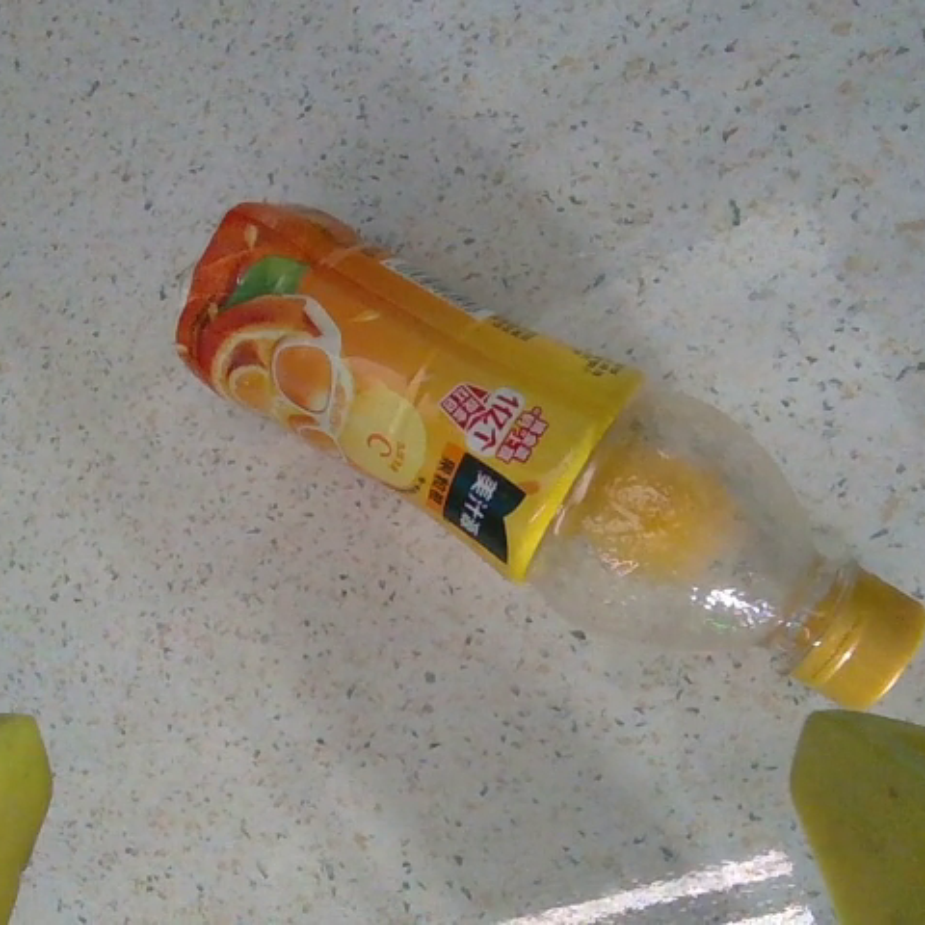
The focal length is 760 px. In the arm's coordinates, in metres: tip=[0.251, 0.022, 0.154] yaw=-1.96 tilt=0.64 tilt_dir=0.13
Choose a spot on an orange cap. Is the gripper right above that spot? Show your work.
Orange cap: pixel (868, 634)
Going straight down, the gripper lands at: (582, 622)
Error right in the picture: about 0.068 m
Error up in the picture: about 0.004 m
Picture right, in the arm's axes = (cos(yaw), sin(yaw)) = (cos(-1.96), sin(-1.96)) = (-0.379, -0.925)
Picture up, in the arm's axes = (-sin(yaw), cos(yaw)) = (0.925, -0.379)
Move = error right * picture right + error up * picture up = 0.068 * (-0.379, -0.925) + 0.004 * (0.925, -0.379) = (-0.022, -0.064) m
Goal = tip + move = (0.251, 0.022) + (-0.022, -0.064) = (0.229, -0.042) m
Distance to move = sqrt((-0.022)^2 + (-0.064)^2) = 0.068 m
Lined up (within 0.02 m)? 0.068 >= 0.02, so no
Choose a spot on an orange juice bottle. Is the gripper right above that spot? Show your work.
Orange juice bottle: pixel (609, 492)
Going straight down, the gripper lands at: (582, 622)
Error right in the picture: about 0.016 m
Error up in the picture: about 0.036 m
Picture right, in the arm's axes = (cos(yaw), sin(yaw)) = (cos(-1.96), sin(-1.96)) = (-0.379, -0.925)
Picture up, in the arm's axes = (-sin(yaw), cos(yaw)) = (0.925, -0.379)
Move = error right * picture right + error up * picture up = 0.016 * (-0.379, -0.925) + 0.036 * (0.925, -0.379) = (0.027, -0.028) m
Goal = tip + move = (0.251, 0.022) + (0.027, -0.028) = (0.278, -0.006) m
Distance to move = sqrt(0.027^2 + (-0.028)^2) = 0.039 m
Lined up (within 0.02 m)? 0.039 >= 0.02, so no
